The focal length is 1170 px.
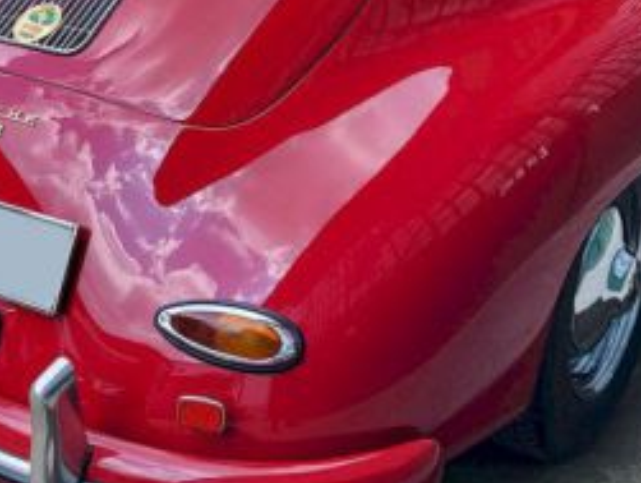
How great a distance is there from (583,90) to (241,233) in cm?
74

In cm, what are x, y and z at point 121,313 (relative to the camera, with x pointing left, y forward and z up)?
(32, 187, -11)

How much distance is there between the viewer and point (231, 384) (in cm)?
181

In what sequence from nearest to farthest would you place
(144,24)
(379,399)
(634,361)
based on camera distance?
(379,399) < (144,24) < (634,361)

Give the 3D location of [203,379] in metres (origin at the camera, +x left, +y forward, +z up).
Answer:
(0.18, 1.82, -0.21)

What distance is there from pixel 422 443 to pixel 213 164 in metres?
0.57

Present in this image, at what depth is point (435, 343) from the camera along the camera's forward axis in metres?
1.87

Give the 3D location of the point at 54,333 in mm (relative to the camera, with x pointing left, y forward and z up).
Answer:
(436, 1933, -149)

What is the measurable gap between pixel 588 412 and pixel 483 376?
62cm

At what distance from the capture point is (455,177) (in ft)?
6.36

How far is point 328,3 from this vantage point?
84.6 inches

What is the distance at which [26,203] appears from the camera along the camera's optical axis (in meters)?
2.00

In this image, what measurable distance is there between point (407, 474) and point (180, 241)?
51 cm

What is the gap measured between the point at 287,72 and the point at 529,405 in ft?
2.64

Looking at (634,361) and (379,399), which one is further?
(634,361)

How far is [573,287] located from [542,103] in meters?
0.38

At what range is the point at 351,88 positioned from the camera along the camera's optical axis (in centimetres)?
208

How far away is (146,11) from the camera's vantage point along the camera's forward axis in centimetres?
219

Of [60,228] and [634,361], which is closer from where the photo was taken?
[60,228]

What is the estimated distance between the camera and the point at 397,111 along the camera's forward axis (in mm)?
2027

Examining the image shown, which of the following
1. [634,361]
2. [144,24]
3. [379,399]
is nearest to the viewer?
[379,399]

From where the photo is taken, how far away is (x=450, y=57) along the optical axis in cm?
214
